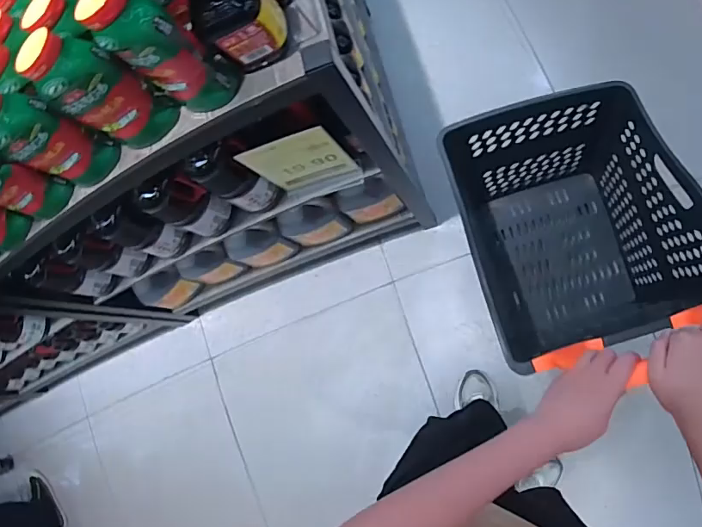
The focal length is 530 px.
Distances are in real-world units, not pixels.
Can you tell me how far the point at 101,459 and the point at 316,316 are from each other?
1.039 meters

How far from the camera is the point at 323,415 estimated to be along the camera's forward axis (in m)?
1.448

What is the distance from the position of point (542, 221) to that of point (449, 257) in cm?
27.2

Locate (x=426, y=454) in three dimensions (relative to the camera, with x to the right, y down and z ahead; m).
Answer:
(0.112, 0.291, 0.767)

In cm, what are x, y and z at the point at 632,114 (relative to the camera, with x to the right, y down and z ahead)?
(50.3, -30.3, 86.5)

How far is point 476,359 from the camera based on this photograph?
1.322 metres

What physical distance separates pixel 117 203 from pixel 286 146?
1.031 ft

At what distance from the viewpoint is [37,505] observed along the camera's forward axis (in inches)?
70.55

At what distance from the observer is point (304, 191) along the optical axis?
1.011 metres

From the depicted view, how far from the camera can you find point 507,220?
1.308 m

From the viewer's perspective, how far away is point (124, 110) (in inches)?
23.54

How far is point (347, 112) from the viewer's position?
751 mm

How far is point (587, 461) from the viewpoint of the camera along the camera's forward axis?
1174 mm

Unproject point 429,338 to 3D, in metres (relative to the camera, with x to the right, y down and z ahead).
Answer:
(0.207, 0.199, 1.385)

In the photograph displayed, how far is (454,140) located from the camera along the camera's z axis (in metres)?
0.939
